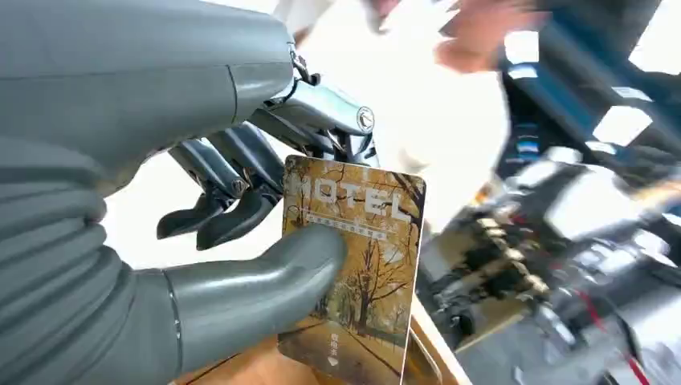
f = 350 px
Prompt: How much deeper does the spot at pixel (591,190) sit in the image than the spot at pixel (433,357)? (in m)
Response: About 1.29 m

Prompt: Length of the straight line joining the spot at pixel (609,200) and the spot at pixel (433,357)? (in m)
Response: About 1.63 m

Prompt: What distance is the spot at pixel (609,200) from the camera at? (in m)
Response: About 1.41 m

